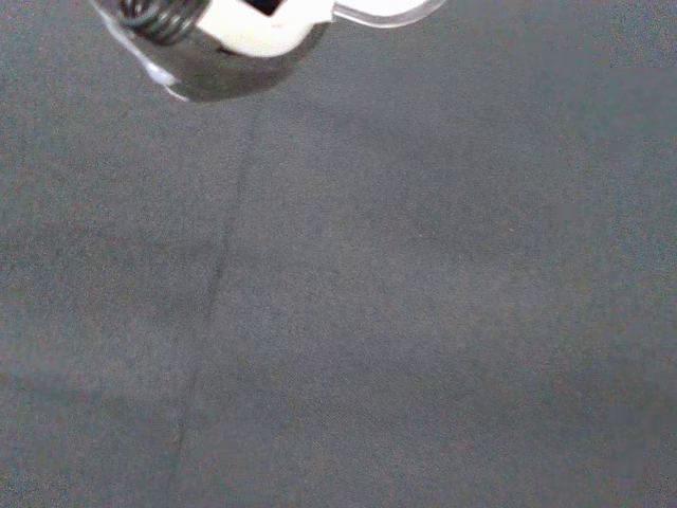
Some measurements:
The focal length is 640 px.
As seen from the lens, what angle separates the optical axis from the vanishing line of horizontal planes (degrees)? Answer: 54 deg
